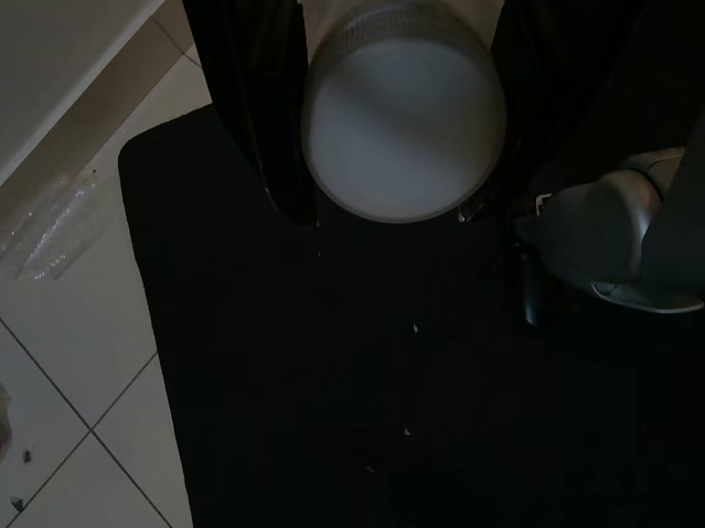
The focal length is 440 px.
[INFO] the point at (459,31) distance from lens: 7.1 centimetres
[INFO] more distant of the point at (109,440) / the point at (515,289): the point at (109,440)
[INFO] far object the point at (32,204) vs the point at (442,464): the point at (32,204)
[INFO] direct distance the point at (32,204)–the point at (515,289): 78.3 centimetres
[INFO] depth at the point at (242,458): 58.9 centimetres
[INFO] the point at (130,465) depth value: 65.0 centimetres
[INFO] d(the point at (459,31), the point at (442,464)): 56.0 centimetres
